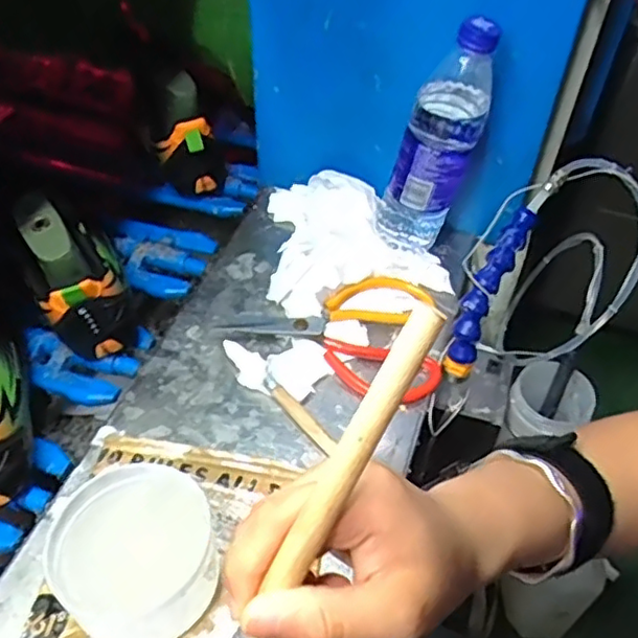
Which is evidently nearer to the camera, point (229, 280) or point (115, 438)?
point (115, 438)

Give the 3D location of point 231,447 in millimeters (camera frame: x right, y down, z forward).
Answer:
(-69, 101, 517)

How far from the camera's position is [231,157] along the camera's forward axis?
95.6cm

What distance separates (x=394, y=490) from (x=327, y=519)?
1.33 inches

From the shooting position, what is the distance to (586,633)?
1.09 meters

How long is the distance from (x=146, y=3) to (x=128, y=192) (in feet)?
0.89

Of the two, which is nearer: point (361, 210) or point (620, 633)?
point (361, 210)

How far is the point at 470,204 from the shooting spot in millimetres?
702

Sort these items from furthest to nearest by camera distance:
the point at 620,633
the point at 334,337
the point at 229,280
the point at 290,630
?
the point at 620,633 > the point at 229,280 > the point at 334,337 > the point at 290,630

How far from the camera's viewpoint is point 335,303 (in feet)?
2.03

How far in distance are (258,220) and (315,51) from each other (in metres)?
0.18

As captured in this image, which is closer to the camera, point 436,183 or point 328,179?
point 436,183

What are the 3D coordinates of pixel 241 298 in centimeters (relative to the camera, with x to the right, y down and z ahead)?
(-7.5, -2.0, 63.2)

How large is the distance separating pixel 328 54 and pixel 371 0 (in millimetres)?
68

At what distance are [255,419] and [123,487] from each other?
0.462 ft

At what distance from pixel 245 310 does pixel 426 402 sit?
189 mm

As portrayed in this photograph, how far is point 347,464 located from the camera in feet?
0.67

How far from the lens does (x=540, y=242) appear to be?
4.654ft

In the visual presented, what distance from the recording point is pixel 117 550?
1.353 ft

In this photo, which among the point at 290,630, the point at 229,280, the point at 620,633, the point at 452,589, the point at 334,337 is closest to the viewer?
the point at 290,630

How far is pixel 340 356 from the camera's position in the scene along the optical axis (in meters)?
0.59

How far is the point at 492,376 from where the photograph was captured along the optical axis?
2.172 ft

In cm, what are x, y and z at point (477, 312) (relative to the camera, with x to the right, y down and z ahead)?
(13.2, -0.6, 55.0)
